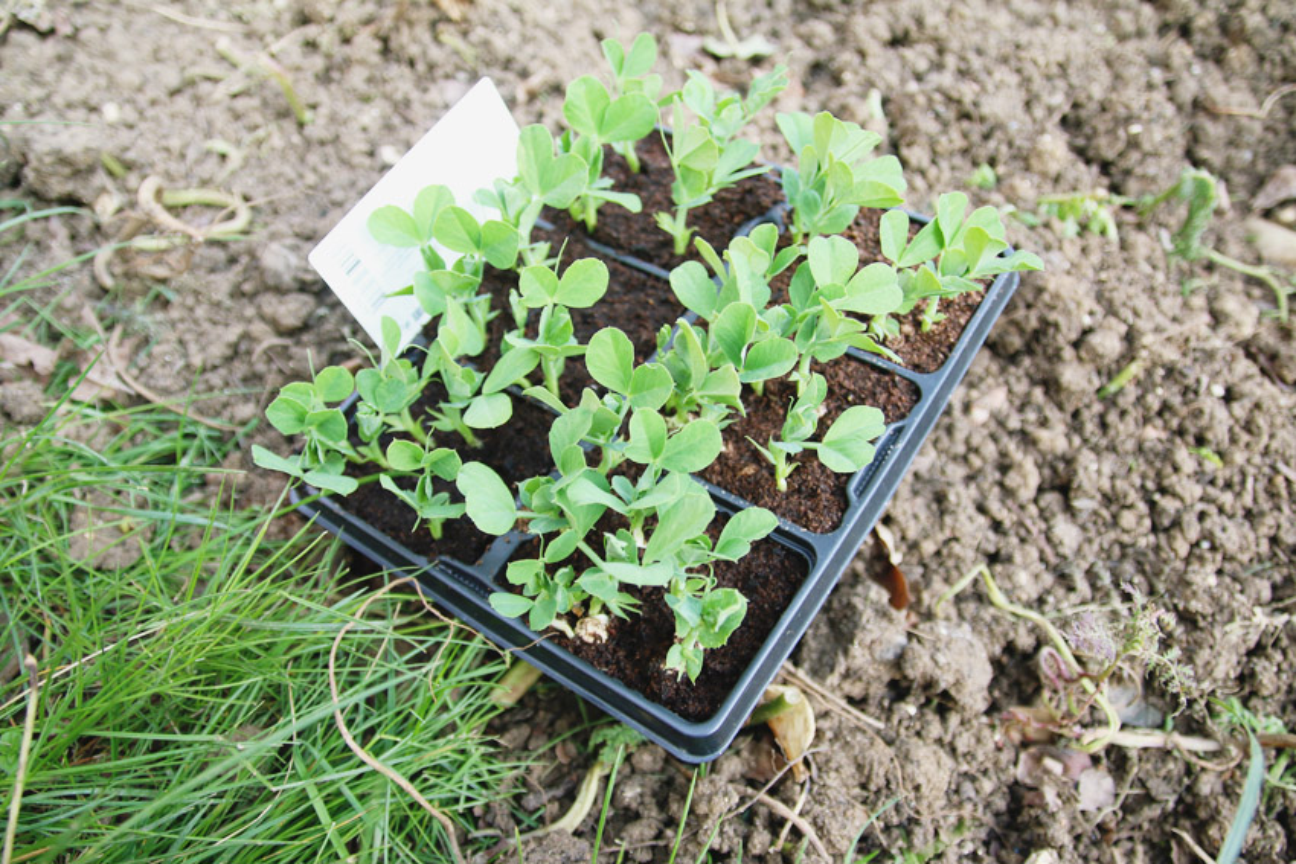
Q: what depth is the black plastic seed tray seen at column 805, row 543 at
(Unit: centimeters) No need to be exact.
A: 31 centimeters
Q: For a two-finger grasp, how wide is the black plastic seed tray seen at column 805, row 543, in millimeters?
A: 150 millimeters
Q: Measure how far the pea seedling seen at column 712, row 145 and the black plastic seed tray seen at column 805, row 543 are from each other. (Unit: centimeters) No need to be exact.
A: 12 centimeters
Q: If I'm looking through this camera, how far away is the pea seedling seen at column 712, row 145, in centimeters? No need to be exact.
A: 32 centimeters
